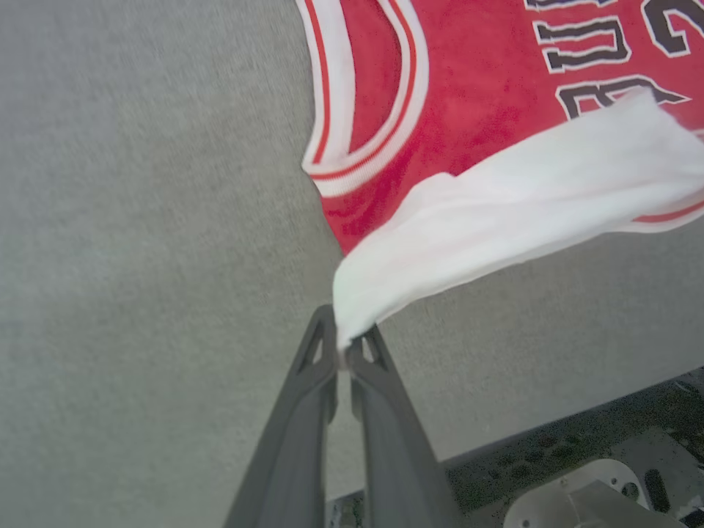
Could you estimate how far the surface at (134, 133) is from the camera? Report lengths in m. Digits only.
0.20
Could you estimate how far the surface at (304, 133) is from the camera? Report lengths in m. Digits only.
0.20
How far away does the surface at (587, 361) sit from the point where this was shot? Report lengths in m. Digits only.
0.20
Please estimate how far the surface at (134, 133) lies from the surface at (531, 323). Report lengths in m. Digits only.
0.25
